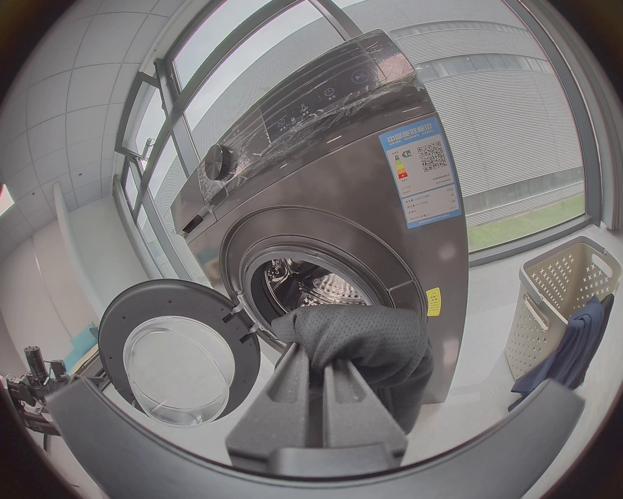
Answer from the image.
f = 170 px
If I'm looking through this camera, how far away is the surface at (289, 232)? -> 264 millimeters
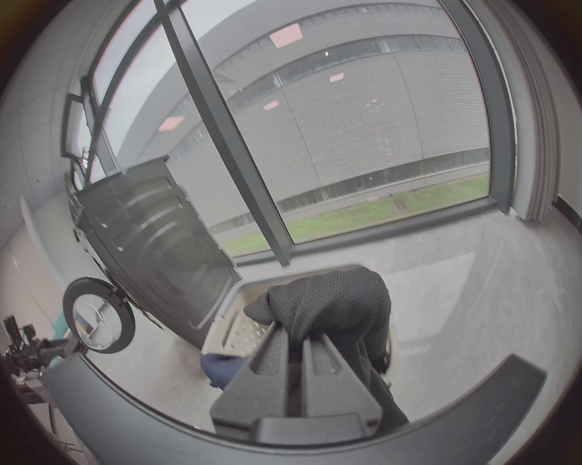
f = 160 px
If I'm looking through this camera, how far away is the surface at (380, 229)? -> 846 millimeters
